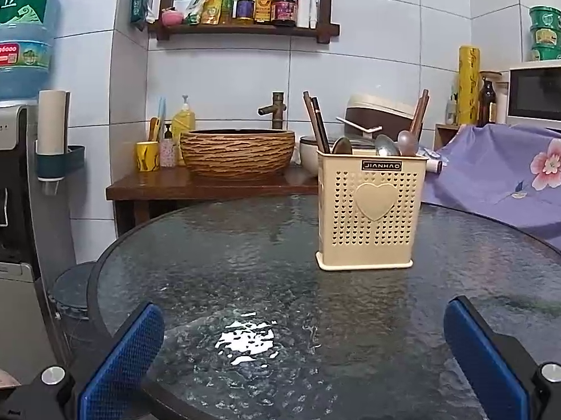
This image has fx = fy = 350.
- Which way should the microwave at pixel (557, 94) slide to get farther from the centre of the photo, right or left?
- right
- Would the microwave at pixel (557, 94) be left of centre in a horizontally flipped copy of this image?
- yes
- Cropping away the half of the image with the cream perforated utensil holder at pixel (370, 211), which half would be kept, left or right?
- left
